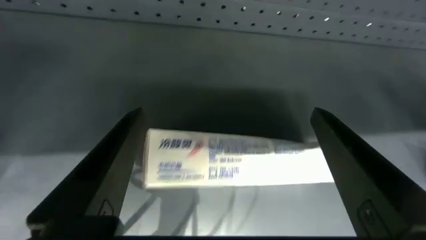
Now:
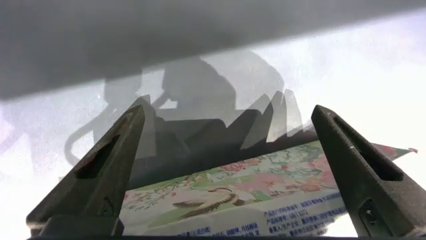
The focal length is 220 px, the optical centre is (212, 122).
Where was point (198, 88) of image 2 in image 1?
hidden
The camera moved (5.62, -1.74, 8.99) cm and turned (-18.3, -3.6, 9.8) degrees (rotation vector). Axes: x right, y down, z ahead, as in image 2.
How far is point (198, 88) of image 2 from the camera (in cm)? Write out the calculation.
Match in image 1: hidden, so can't triangulate
Depth ≈ 16.3 cm
